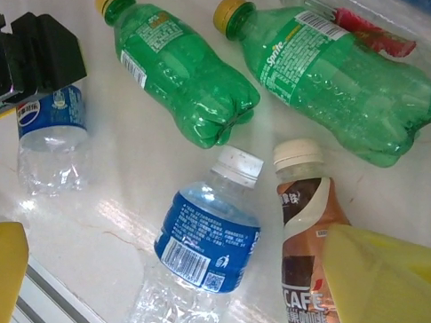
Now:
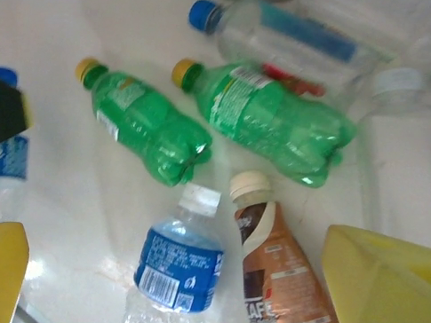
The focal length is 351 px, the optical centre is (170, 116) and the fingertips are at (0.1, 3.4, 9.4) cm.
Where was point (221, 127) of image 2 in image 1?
[276, 84]
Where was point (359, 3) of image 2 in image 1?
out of view
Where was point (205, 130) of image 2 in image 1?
[252, 86]
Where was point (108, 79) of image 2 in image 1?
[137, 13]
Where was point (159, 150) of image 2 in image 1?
[197, 104]
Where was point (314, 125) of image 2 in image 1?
[398, 92]
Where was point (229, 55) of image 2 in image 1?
out of view
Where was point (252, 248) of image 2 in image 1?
[299, 229]
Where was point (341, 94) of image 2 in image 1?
out of view
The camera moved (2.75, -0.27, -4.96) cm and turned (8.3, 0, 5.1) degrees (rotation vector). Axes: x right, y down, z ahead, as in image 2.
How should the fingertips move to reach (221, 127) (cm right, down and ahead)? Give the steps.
In image 1: (276, 84)
Lens distortion: small
With the camera's turn undone = (276, 84) rotated by (-8.3, 0, -5.1) degrees = (275, 126)
Shift in x = 275 − 221 = 54 px
Pixels from centre = 275 − 170 = 105 px
Depth = (focal length × move right − pixels from centre × move ahead) ÷ shift = (351 × 2.75 − 105 × (-4.96)) ÷ 54 = (965.25 − (-520.8)) ÷ 54 = 1486.05 ÷ 54 = 27.5 cm
Right of the camera = (x − centre x) × depth ÷ focal length = (221 − 170) × 27.5 ÷ 351 = 4.0 cm
Down from the camera = (y − centre y) × depth ÷ focal length = (127 − 116) × 27.5 ÷ 351 = 0.9 cm
Offset = (right, down, depth) − fingertips = (4.0, 0.9, 27.5) − (0.1, 3.4, 9.4) = (3.9, -2.5, 18.1) cm
Would closing now pinch that exact spot? no
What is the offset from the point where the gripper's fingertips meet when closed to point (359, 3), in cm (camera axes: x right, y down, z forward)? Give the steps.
In image 1: out of view, so can't triangulate
Estimated depth ≈ 25.6 cm
Right of the camera ≈ 14.0 cm
Down from the camera ≈ -8.3 cm
Offset = (right, down, depth) − fingertips = (14.0, -8.3, 25.6) − (0.1, 3.4, 9.4) = (13.9, -11.7, 16.2) cm
Would closing now pinch that exact spot? no
